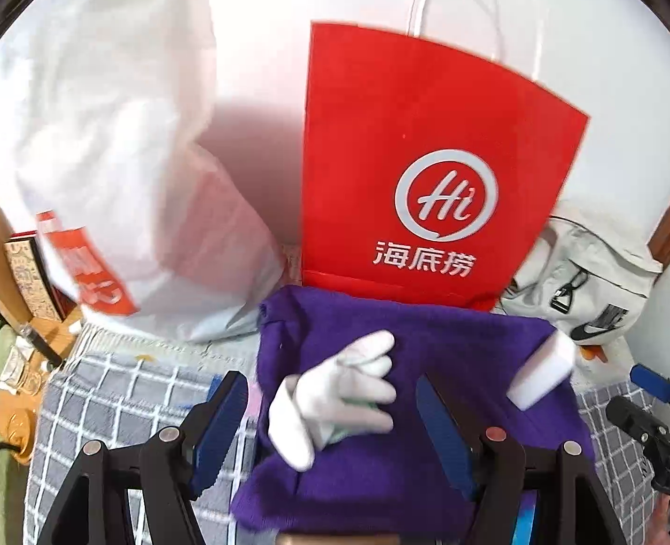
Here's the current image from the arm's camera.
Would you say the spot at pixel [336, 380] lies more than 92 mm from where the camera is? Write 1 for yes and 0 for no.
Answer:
1
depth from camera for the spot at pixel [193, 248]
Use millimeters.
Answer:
Somewhere near 175 mm.
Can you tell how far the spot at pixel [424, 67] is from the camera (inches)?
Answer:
Depth: 5.7 in.
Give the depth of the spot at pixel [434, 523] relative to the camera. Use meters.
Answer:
Approximately 0.142 m.
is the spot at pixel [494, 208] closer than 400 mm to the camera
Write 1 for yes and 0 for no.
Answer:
1
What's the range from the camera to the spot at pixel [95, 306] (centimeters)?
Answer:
About 17.9 cm.
